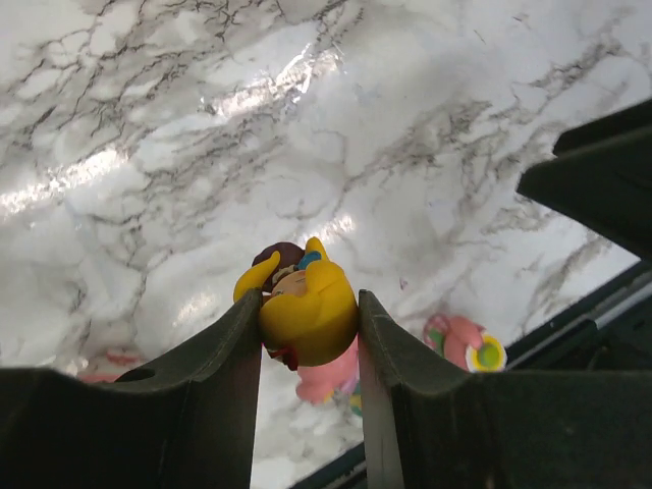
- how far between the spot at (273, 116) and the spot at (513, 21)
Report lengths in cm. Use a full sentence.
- The spot at (513, 21) lies at a distance from the spot at (273, 116) of about 20.1 centimetres.
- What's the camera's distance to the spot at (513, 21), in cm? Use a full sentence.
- The spot at (513, 21) lies at roughly 29.8 centimetres from the camera.
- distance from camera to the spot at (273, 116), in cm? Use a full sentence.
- Measured from the camera, the spot at (273, 116) is 25.3 centimetres away.
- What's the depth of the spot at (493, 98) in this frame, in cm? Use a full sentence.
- The camera sees the spot at (493, 98) at a depth of 30.5 centimetres.
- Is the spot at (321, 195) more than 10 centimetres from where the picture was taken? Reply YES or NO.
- YES.
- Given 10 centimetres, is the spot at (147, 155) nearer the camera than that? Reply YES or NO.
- NO.
